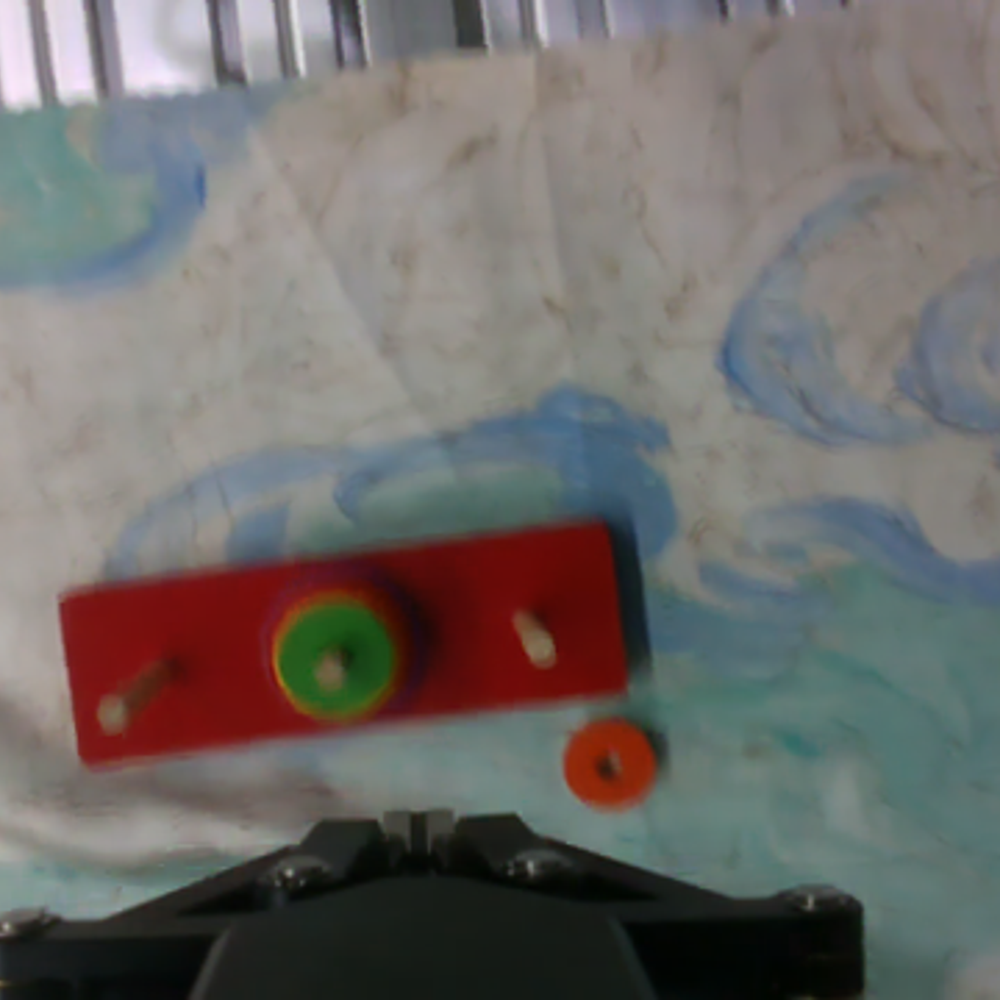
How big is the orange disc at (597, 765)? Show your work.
True size ≈ 3.0 cm
Opposite edges: (565, 765), (656, 765)
Size in pixels = 656 - 565 = 91 px
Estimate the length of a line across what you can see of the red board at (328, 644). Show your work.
True size ≈ 17.7 cm
Opposite edges: (71, 679), (616, 605)
Size in pixels = √((616 - 71)² + (679 - 605)²) = 550 px
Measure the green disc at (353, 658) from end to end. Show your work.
True size ≈ 3.8 cm
Opposite edges: (273, 658), (401, 658)
Size in pixels = 401 - 273 = 128 px
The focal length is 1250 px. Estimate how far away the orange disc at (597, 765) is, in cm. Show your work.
Depth = focal length · true size / size in pixels = 1250 · 3.0 / 91 = 41.2 cm
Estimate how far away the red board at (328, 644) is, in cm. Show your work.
Depth = focal length · true size / size in pixels = 1250 · 17.7 / 550 = 40.2 cm
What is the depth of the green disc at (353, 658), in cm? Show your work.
Depth = focal length · true size / size in pixels = 1250 · 3.8 / 128 = 37.1 cm
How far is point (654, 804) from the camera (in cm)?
41.5
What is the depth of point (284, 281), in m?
0.412
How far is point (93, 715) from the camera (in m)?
0.404
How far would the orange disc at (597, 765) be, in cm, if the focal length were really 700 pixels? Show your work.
Depth = focal length · true size / size in pixels = 700 · 3.0 / 91 = 23.1 cm
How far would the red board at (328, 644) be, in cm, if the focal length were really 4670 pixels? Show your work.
Depth = focal length · true size / size in pixels = 4670 · 17.7 / 550 = 150.3 cm
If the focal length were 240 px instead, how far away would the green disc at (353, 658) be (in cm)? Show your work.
Depth = focal length · true size / size in pixels = 240 · 3.8 / 128 = 7.1 cm
